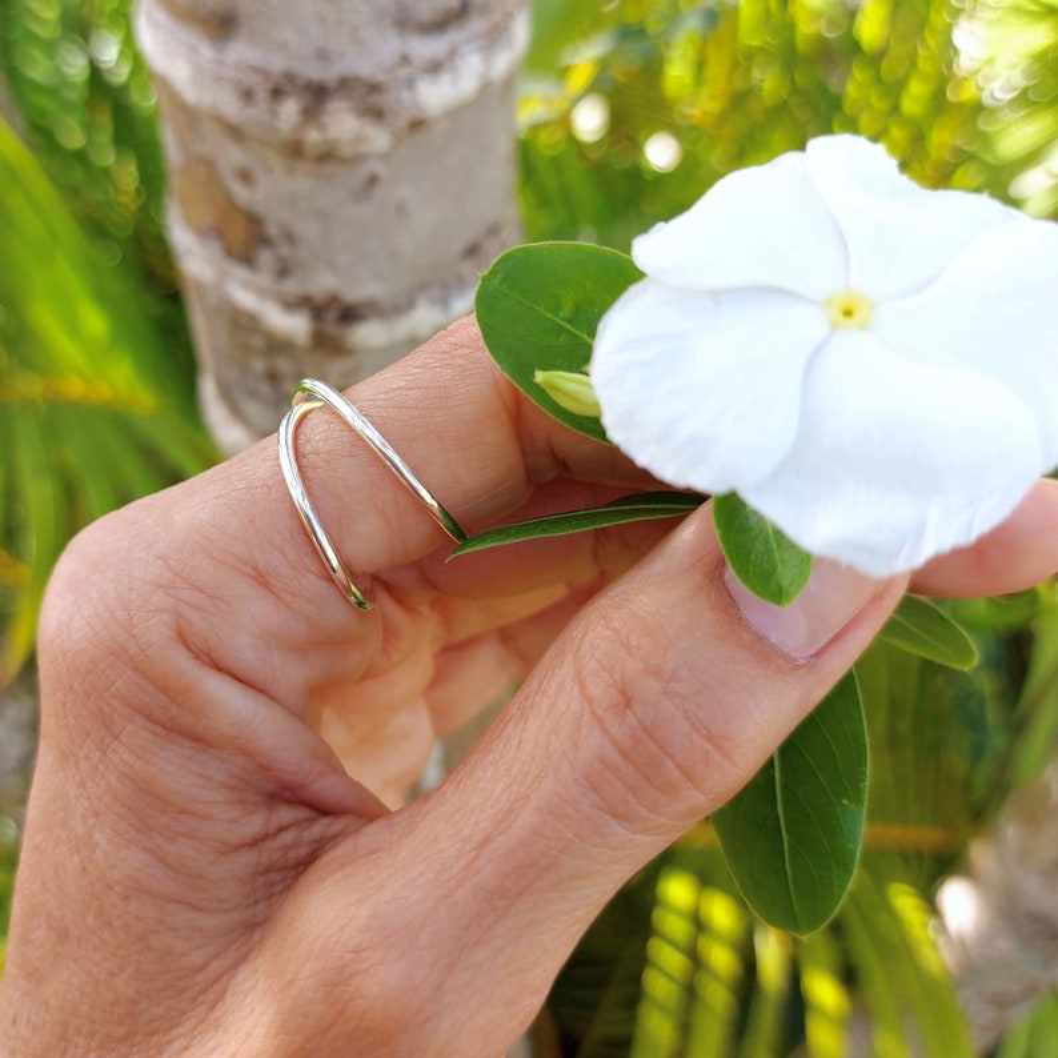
> Length of the silver ring?
A: 1.7 inches
B: 1.0 inches
C: 3.0 inches
B
> Tell me if the flower petal at (x=896, y=459) would slide into a 1.6 inches opening without touching the sides.
A: Yes
B: No
A
> Do you know how wide the green leaf at (x=801, y=817) is?
0.5 inches
> how far away is the flower petal at (x=896, y=459) from the green leaf at (x=801, y=817)
A: 4.1 inches
B: 1.9 inches
B
> How far is the flower petal at (x=896, y=459) from me, looking through this camera?
A: 7.1 inches
B: 4.9 inches
B
